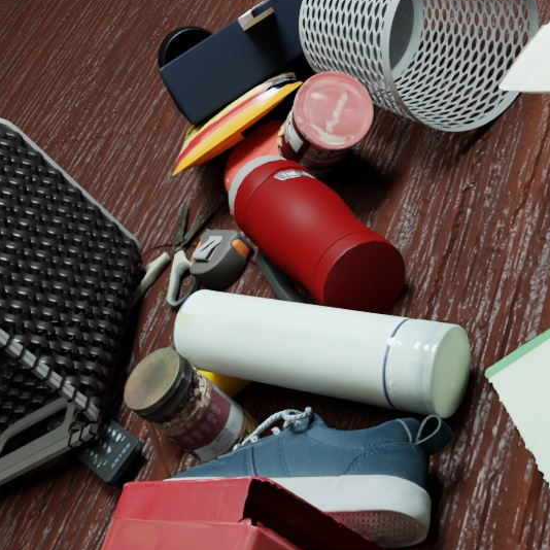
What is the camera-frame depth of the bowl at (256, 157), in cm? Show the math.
Edge pixels: (281, 122), (231, 213)
True span across the view: about 10.8 cm
Span in the image = sqrt((281 - 231)^2 + (213 - 122)^2) = 104 px
Focal length: about 950 px
Distance = focal length * true span / span in the image = 950 * 10.8 / 104 = 98.7 cm
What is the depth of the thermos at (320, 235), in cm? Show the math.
Edge pixels: (240, 168), (393, 306)
True span across the view: about 18.1 cm
Span in the image = sqrt((393 - 240)^2 + (306 - 168)^2) = 206 px
Distance = focal length * true span / span in the image = 950 * 18.1 / 206 = 83.5 cm
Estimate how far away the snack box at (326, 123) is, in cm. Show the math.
Edge pixels: (352, 76), (299, 164)
True span across the view: about 9.6 cm
Span in the image = sqrt((352 - 299)^2 + (164 - 76)^2) = 103 px
Distance = focal length * true span / span in the image = 950 * 9.6 / 103 = 88.5 cm
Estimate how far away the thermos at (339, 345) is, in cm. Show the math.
Edge pixels: (172, 330), (468, 373)
True span across the view: about 22.4 cm
Span in the image = sqrt((468 - 172)^2 + (373 - 330)^2) = 299 px
Distance = focal length * true span / span in the image = 950 * 22.4 / 299 = 71.2 cm
